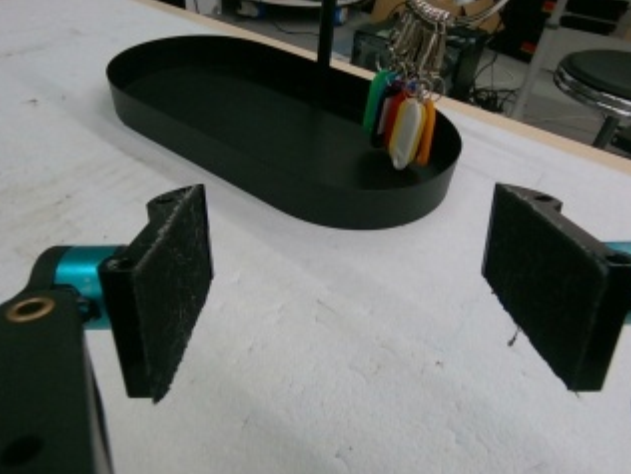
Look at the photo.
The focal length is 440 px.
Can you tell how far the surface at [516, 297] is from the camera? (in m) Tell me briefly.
0.098 m.
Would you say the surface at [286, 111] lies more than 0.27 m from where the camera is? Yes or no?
Yes.
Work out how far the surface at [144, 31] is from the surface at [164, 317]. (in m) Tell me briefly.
About 0.519 m, straight-line.
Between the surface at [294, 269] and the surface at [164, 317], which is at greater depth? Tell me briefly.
The surface at [294, 269].
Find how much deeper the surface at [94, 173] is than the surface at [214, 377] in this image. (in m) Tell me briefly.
About 0.101 m.
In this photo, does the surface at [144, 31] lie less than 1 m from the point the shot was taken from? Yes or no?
Yes.
